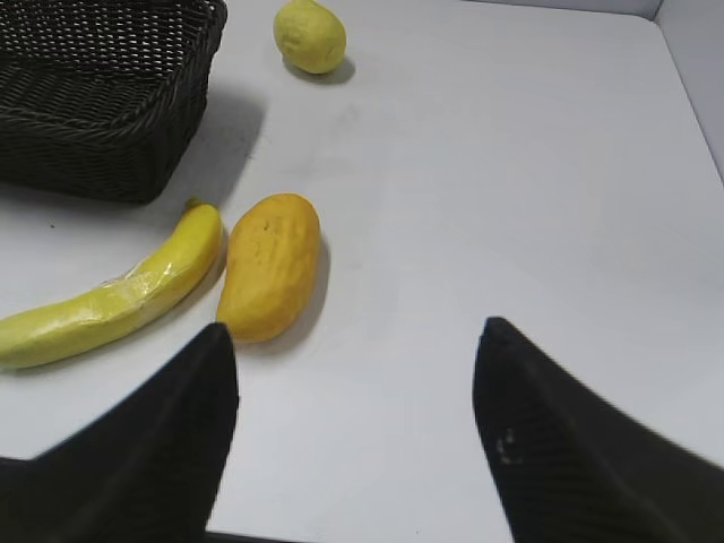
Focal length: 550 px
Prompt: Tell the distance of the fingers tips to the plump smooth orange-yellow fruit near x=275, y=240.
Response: 25.2 cm.

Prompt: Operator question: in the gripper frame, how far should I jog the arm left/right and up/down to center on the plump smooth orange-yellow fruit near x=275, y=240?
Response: Left by 5.1 cm and down by 7.1 cm.

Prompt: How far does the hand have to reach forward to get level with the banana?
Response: 19.6 cm.

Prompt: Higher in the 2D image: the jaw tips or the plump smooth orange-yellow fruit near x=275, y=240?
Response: The plump smooth orange-yellow fruit near x=275, y=240.

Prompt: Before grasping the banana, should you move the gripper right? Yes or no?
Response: No.

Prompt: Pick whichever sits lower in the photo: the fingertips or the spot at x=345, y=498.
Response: The spot at x=345, y=498.

